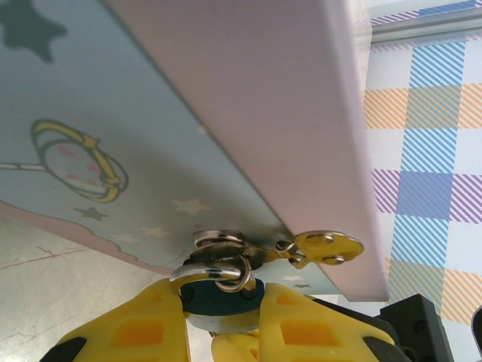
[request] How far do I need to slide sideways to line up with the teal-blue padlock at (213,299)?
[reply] left: 0.3 cm
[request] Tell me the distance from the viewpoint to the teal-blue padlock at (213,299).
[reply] about 8.6 cm
